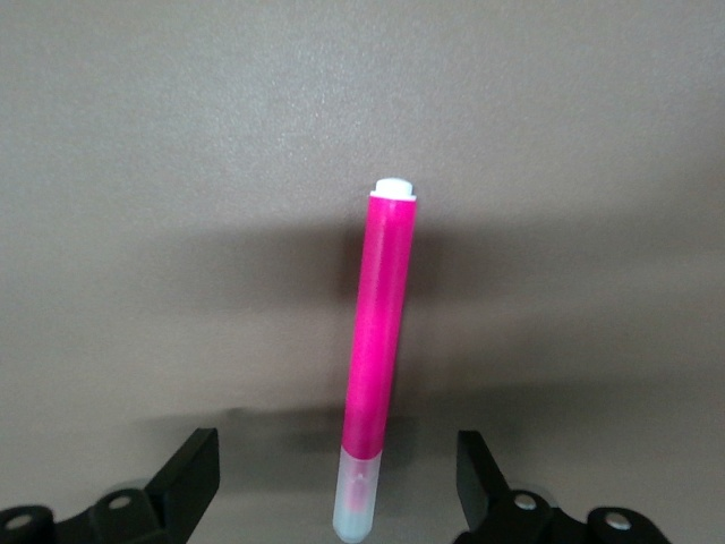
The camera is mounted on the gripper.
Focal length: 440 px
Would the surface at (503, 375) be more than 0.3m from the camera in this shot? No.
Along the viewing direction, how far away is the surface at (585, 115)? In m, please. 0.140m.
Can you see a pink marker? Yes.
